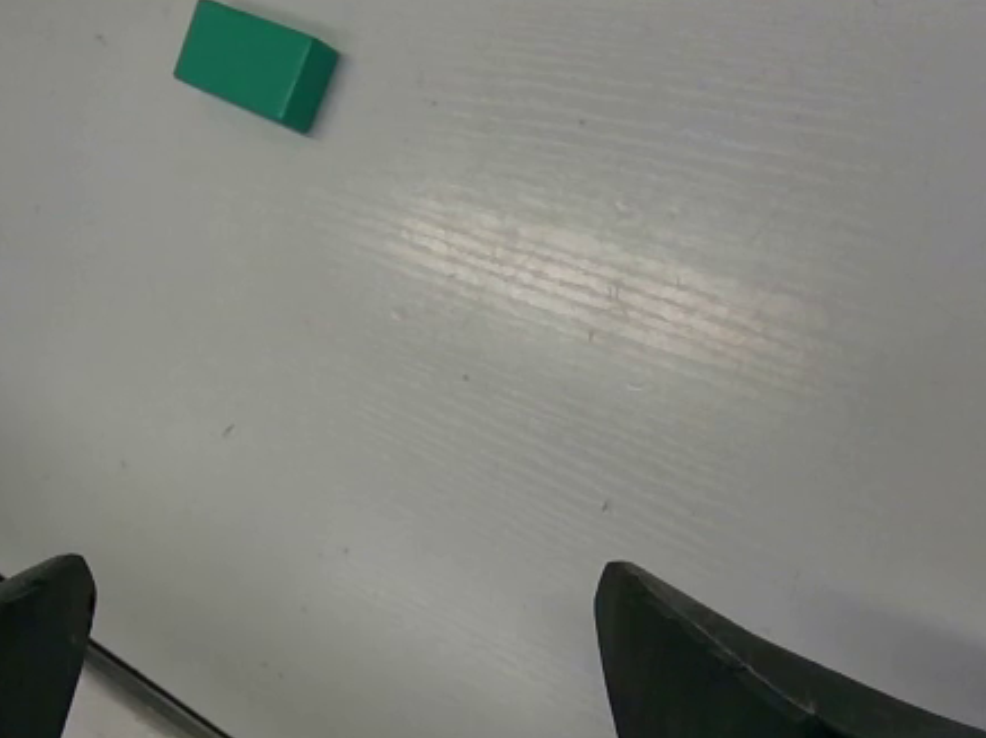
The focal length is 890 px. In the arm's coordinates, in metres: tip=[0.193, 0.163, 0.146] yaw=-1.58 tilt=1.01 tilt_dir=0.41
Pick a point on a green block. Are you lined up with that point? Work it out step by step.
Green block: at (247, 59)
Spot straight below the gripper: (602, 537)
Offset right in the image ≈ -0.117 m
Offset up in the image ≈ 0.162 m
Image right, in the arm's axes = (cos(yaw), sin(yaw)) = (cos(-1.58), sin(-1.58)) = (-0.009, -1.000)
Image up, in the arm's axes = (-sin(yaw), cos(yaw)) = (1.000, -0.009)
Move = offset right × image right + offset up × image up = -0.117 × (-0.009, -1.000) + 0.162 × (1.000, -0.009) = (0.163, 0.116) m
New position = tip + move = (0.193, 0.163) + (0.163, 0.116) = (0.356, 0.279) m
Distance to move = √(0.163² + 0.116²) = 0.200 m
Lined up (within 0.02 m)? 0.200 ≥ 0.02, so no
